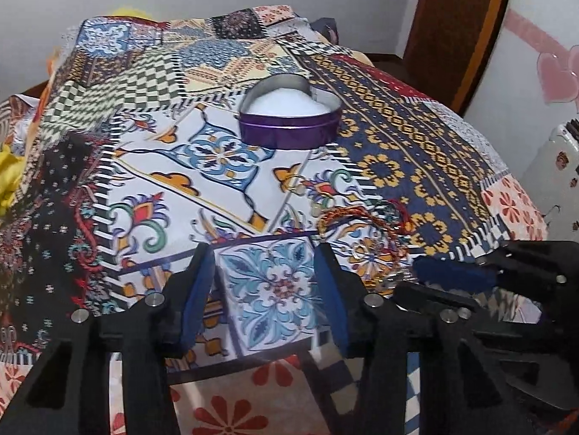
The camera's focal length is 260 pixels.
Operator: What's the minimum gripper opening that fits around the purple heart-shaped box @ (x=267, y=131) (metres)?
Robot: 0.095 m.
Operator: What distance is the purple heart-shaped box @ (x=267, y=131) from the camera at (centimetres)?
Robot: 23.2 cm.
